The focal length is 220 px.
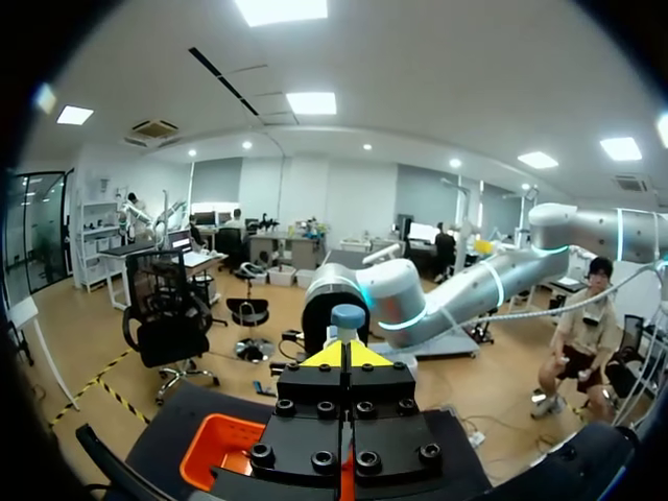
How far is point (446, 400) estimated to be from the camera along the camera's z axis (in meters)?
1.268

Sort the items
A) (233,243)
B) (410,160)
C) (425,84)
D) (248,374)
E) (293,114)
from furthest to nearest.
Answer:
(410,160)
(233,243)
(293,114)
(425,84)
(248,374)

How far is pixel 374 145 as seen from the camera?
364.7 centimetres

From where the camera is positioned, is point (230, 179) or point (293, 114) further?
point (230, 179)

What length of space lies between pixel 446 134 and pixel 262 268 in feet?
10.753

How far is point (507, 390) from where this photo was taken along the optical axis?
123.0 centimetres

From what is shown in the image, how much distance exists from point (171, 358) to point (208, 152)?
467.2 centimetres

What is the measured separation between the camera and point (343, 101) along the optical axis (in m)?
2.258

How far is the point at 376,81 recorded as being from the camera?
1.735 metres

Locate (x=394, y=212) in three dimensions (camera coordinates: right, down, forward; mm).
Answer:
(1145, -1123, 4935)

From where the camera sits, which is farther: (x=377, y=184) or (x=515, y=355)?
(x=377, y=184)

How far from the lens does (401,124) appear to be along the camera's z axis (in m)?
2.796

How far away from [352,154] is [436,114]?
2.441 metres

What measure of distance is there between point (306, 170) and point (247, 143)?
143.8 centimetres

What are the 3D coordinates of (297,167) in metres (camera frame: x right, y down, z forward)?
(-1.013, -2.052, 4.478)

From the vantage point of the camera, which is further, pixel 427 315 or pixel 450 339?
pixel 450 339

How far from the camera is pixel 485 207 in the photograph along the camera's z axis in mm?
4853

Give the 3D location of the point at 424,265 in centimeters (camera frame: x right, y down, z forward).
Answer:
(166.7, 9.3, 442.0)

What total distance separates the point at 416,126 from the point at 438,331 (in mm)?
3380

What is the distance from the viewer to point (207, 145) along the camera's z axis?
10.820 feet

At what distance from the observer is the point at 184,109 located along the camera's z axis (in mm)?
1822

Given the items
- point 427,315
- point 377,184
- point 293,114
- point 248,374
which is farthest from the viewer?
point 377,184

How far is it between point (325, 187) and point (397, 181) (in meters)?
1.671
